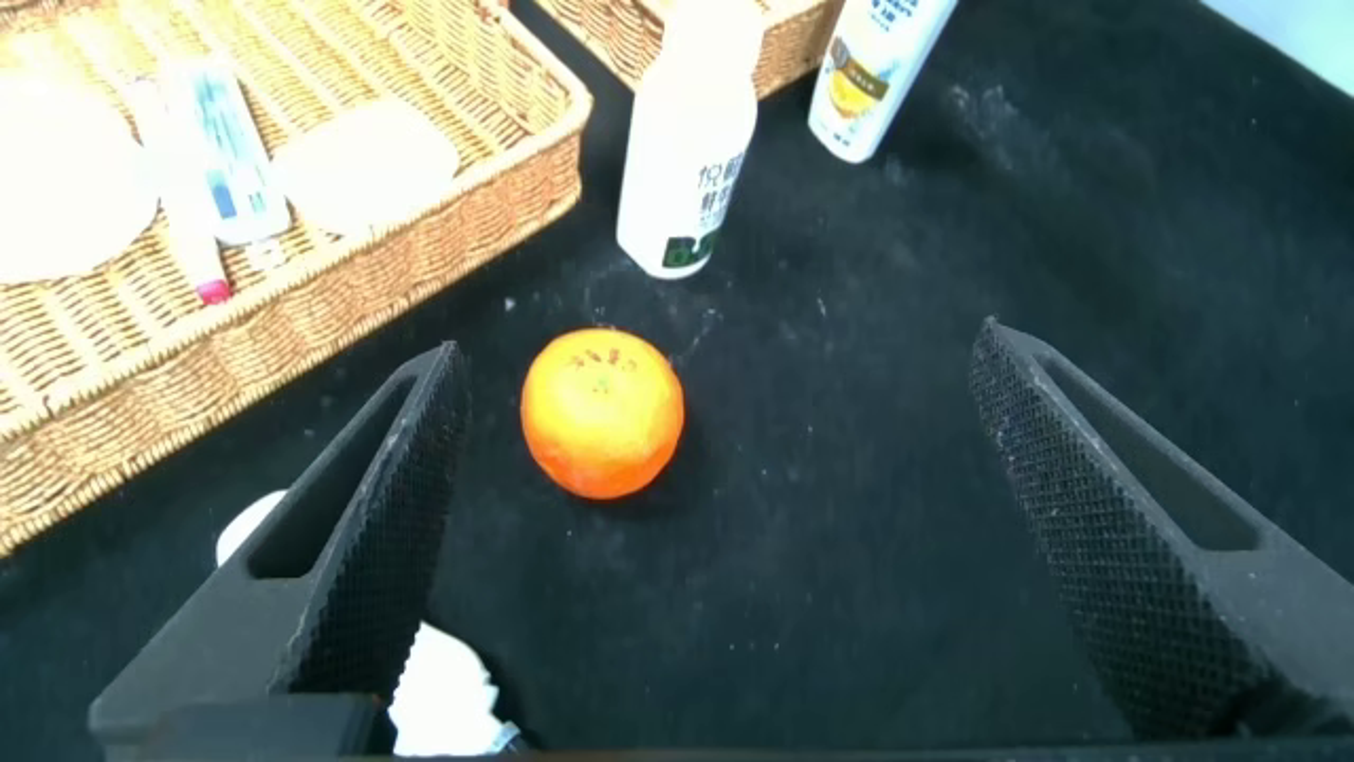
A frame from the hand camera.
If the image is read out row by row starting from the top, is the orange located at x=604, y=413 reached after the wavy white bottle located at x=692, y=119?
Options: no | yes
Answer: yes
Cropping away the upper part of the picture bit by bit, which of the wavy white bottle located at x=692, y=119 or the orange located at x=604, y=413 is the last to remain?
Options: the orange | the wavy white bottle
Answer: the orange
